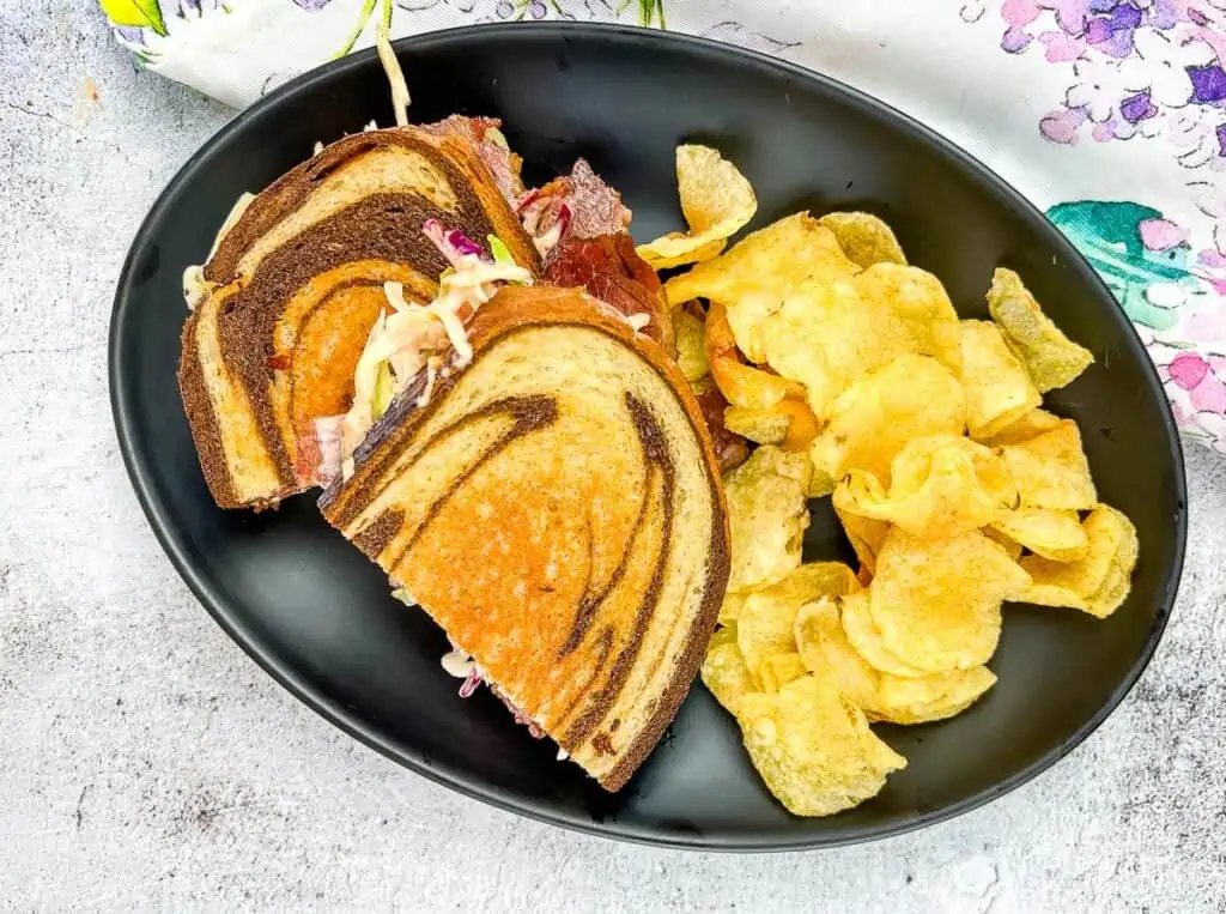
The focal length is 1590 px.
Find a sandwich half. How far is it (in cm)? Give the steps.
Pixel: (552, 518)
Endpoints: (481, 308), (636, 764)
Size in pixels = sqrt((636 - 481)^2 + (764 - 308)^2) = 482 px
Actual size ≈ 12.6 cm
Distance from the camera = focal length * actual size / size in pixels = 1590 * 12.6 / 482 = 41.6 cm
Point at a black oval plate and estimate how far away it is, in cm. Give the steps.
Pixel: (632, 150)
Endpoints: (117, 319), (1184, 532)
Size in pixels = sqrt((1184 - 117)^2 + (532 - 319)^2) = 1088 px
Actual size ≈ 30.1 cm
Distance from the camera = focal length * actual size / size in pixels = 1590 * 30.1 / 1088 = 44.0 cm
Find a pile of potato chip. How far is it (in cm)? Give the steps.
Pixel: (885, 474)
Endpoints: (826, 215), (905, 764)
Size in pixels = sqrt((905 - 826)^2 + (764 - 215)^2) = 555 px
Actual size ≈ 14.9 cm
Distance from the camera = focal length * actual size / size in pixels = 1590 * 14.9 / 555 = 42.7 cm
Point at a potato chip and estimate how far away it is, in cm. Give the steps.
Pixel: (860, 331)
Endpoints: (736, 338), (953, 306)
Size in pixels = sqrt((953 - 736)^2 + (338 - 306)^2) = 219 px
Actual size ≈ 5.8 cm
Distance from the camera = focal length * actual size / size in pixels = 1590 * 5.8 / 219 = 42.1 cm
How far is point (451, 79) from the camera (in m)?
0.436
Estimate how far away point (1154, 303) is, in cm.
46.3
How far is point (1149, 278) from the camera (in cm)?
46.2
